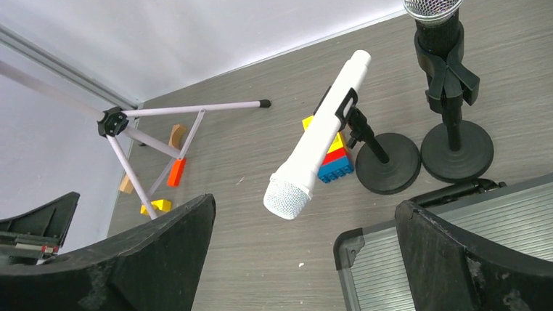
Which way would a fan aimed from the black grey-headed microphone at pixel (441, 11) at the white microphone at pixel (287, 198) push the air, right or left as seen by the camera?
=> Left
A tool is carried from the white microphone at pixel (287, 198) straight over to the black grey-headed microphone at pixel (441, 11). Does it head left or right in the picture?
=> Right
